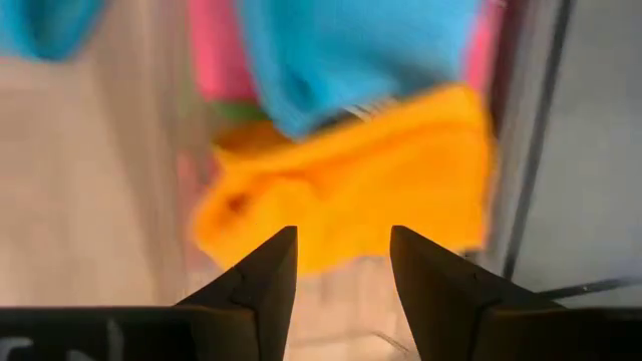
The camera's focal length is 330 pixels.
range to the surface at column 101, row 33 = 178mm
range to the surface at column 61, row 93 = 181mm
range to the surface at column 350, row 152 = 181mm
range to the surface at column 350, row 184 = 188mm
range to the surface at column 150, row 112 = 196mm
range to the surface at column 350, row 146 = 180mm
